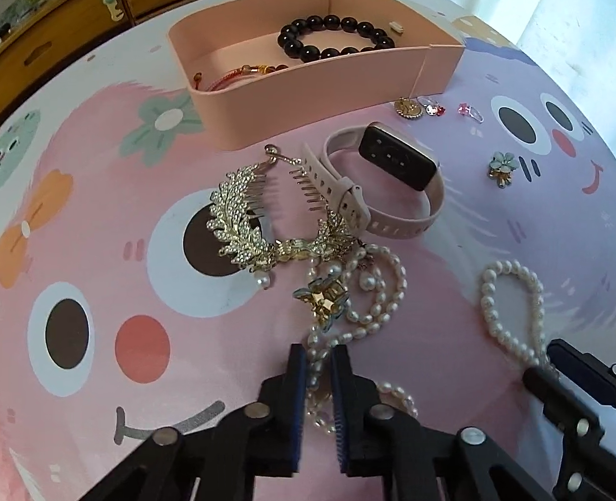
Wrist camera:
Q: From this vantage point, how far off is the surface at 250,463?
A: Approx. 58 mm.
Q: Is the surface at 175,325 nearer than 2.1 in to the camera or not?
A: No.
